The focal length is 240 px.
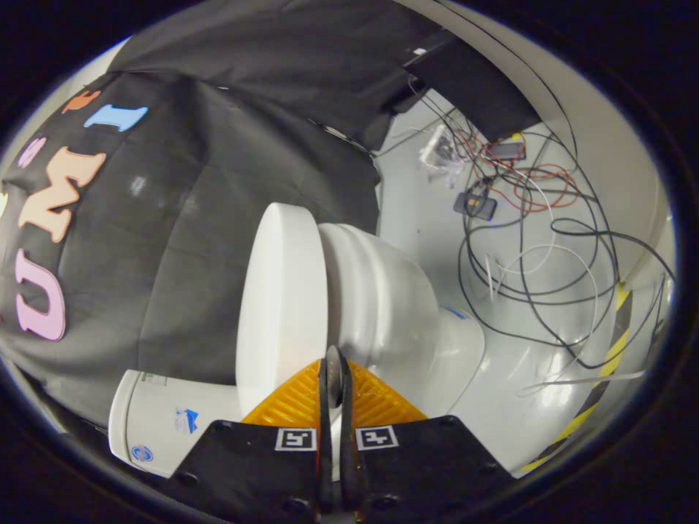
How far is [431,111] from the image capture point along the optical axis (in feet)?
2.322

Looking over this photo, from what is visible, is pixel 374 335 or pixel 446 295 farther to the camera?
pixel 446 295

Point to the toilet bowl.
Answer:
(393, 313)

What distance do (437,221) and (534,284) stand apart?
35.3 centimetres

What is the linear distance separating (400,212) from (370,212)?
208 mm

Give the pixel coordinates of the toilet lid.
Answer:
[280,306]

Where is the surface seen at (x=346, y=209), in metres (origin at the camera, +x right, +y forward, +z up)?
(-0.008, 0.917, 0.238)

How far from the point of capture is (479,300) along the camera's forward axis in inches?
17.13

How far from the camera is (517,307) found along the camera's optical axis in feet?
1.151

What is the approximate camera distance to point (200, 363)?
56.9 cm

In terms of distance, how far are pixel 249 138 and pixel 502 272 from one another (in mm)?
915

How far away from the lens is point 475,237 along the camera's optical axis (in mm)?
493

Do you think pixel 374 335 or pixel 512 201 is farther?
pixel 512 201

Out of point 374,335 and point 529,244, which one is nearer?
point 374,335

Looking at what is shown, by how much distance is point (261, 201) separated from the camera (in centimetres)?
74.6

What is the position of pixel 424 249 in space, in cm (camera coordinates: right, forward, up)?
(21.1, 64.3, 4.0)

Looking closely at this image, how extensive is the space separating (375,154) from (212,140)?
741 mm

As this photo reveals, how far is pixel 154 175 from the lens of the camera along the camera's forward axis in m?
0.517

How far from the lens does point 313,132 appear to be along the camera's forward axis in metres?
0.869
